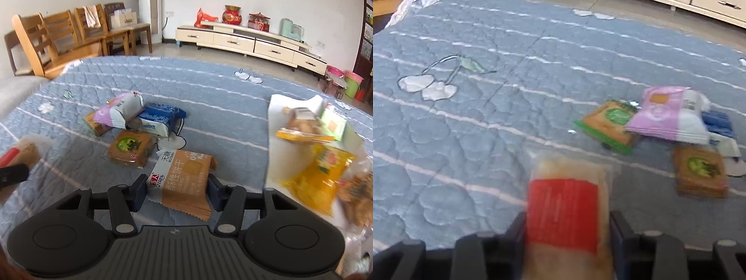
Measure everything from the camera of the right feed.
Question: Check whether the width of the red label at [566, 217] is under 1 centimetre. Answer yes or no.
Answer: no

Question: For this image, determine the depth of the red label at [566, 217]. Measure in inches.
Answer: About 5.2 inches.

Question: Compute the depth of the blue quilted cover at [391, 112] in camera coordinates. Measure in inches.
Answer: 11.0 inches, roughly.

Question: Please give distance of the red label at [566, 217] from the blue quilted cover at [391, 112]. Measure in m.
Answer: Roughly 0.223 metres.

